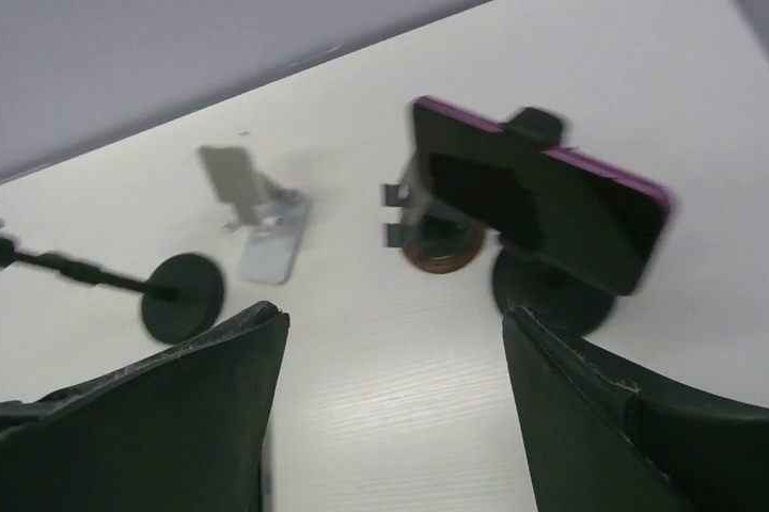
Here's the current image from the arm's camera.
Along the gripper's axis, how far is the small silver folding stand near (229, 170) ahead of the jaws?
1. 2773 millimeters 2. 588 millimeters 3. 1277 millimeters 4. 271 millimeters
4
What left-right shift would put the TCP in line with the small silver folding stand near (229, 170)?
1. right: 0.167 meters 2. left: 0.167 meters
2
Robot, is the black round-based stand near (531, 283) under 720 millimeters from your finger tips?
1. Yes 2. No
1
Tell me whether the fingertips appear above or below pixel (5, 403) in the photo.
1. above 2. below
1
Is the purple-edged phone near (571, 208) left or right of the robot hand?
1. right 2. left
1
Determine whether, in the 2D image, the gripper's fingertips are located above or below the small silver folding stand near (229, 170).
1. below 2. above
1
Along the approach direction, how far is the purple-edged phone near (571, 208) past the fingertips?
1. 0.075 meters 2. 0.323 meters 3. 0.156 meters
1
